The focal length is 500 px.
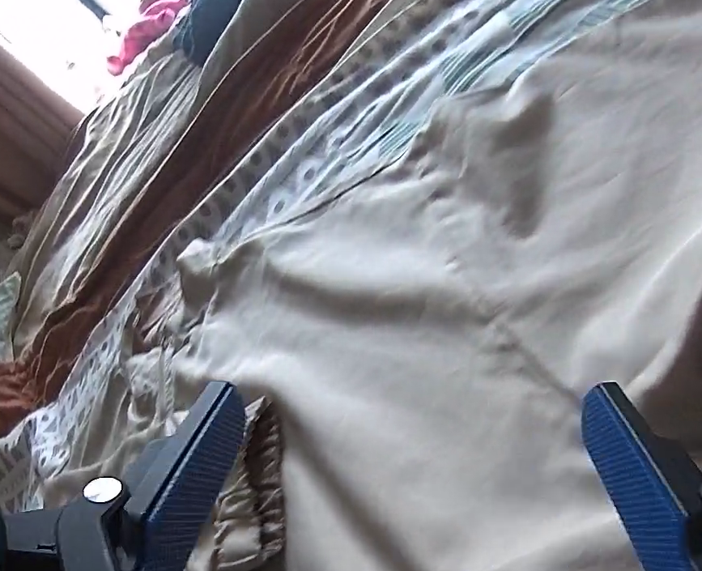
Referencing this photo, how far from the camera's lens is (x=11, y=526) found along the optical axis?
6.5 cm

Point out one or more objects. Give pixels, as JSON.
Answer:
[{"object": "gathered waistband", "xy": [249, 485]}]

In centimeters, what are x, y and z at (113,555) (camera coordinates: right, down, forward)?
(-3.5, 3.9, 6.1)

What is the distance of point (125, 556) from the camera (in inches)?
2.56

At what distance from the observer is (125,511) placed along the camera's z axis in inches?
2.84

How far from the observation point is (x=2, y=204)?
1.18 m

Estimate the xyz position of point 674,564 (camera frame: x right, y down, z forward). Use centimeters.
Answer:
(4.7, 4.3, 5.7)

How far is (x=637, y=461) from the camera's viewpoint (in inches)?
3.04

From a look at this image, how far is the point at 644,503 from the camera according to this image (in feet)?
0.23

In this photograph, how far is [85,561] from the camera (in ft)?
0.19

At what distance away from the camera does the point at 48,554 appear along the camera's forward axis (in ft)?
0.20
